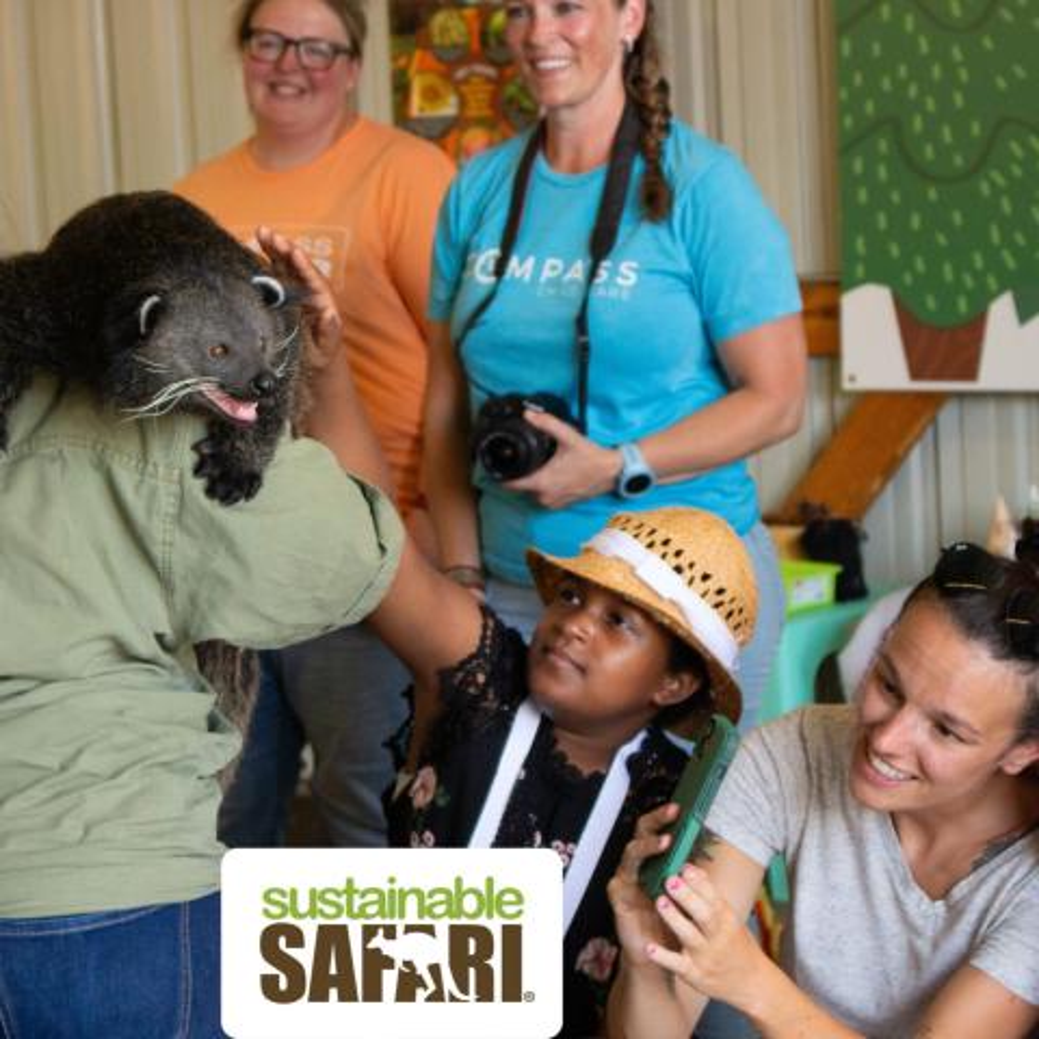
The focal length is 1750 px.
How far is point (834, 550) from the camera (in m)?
3.480
